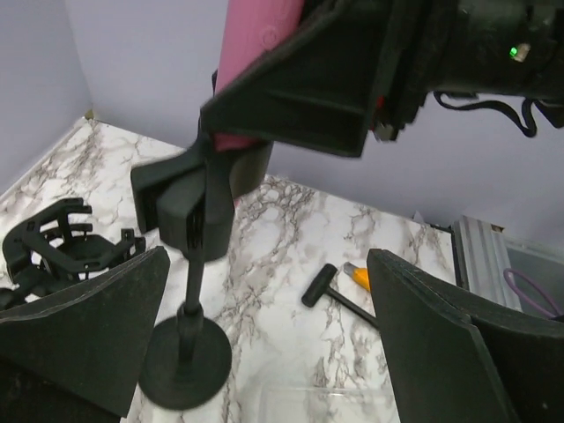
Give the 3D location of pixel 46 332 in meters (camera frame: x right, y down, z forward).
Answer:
(-0.051, 0.025, 0.073)

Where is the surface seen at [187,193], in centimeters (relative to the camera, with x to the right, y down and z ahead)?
(-4.6, -1.1, 16.3)

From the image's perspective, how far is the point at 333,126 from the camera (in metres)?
0.17

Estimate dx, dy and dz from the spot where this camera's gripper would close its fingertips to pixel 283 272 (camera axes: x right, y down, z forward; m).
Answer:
(0.005, 0.067, 0.370)

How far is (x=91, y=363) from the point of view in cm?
8.9

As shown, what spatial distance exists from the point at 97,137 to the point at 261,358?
47.5cm

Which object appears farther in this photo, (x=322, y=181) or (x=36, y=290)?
(x=322, y=181)

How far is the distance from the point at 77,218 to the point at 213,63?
31.4cm

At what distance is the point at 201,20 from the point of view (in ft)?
1.65

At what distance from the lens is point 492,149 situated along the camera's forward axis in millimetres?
552

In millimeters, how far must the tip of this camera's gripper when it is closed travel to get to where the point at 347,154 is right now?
63

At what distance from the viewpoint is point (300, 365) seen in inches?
17.31

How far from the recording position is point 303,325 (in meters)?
0.47

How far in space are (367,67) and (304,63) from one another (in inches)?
1.09

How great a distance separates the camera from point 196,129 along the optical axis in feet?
2.12

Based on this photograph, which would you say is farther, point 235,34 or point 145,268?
point 235,34

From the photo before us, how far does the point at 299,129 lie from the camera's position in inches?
6.70

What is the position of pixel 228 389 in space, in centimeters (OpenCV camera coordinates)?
(-6.6, 20.6, 40.5)

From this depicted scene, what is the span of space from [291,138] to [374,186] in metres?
0.51

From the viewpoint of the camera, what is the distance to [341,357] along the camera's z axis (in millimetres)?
458

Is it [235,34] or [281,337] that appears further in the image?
[281,337]

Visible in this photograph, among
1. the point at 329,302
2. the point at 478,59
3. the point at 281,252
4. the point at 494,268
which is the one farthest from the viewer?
the point at 494,268

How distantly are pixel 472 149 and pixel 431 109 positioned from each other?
0.10 metres

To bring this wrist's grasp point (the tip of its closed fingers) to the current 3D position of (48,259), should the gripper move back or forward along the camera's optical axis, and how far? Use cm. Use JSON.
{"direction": "forward", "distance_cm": 11.0}

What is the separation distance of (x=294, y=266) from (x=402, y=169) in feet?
0.87

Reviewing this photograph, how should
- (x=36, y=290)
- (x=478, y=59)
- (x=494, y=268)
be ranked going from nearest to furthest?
(x=478, y=59), (x=36, y=290), (x=494, y=268)

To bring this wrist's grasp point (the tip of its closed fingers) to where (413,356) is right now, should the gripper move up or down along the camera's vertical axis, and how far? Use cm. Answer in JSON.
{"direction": "down", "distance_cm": 2.2}
